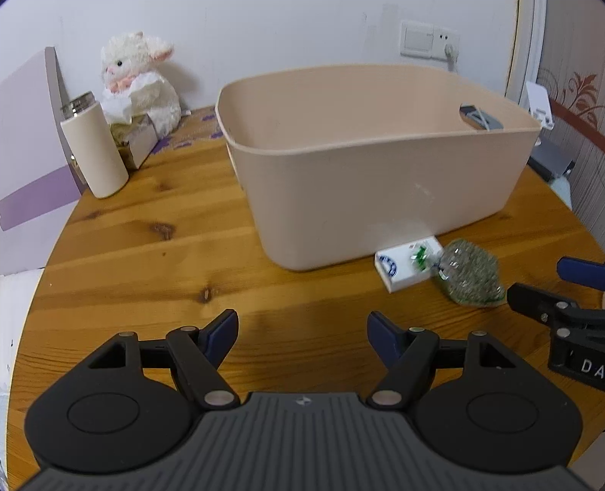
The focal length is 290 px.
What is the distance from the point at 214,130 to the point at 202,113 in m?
0.120

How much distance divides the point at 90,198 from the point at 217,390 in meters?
0.431

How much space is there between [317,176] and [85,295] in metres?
0.257

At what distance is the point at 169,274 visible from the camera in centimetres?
24.1

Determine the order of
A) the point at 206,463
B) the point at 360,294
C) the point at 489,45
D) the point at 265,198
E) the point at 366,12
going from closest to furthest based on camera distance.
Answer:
1. the point at 206,463
2. the point at 265,198
3. the point at 360,294
4. the point at 366,12
5. the point at 489,45

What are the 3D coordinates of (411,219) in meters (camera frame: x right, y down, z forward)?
(0.083, -0.020, 0.207)

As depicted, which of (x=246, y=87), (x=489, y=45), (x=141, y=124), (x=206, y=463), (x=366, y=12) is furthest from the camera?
(x=489, y=45)

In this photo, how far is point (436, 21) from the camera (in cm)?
46.2

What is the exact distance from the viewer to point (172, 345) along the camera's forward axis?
0.085 meters

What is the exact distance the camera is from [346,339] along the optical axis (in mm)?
192

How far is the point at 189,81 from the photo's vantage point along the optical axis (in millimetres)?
499

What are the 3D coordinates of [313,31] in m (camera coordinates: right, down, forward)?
(0.021, -0.444, 0.471)

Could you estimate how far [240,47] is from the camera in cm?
47.0

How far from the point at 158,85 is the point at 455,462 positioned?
0.566 m

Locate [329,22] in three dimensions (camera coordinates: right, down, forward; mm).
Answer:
(56, -465, 459)

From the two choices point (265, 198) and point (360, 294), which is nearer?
point (265, 198)

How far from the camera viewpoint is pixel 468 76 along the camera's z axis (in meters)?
0.577

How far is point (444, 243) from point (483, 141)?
0.110 m

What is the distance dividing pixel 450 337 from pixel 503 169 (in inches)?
5.85

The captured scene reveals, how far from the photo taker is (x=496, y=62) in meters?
0.539

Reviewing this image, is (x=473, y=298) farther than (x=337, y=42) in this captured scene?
No

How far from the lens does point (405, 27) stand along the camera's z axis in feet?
1.552

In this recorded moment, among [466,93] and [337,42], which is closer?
[466,93]
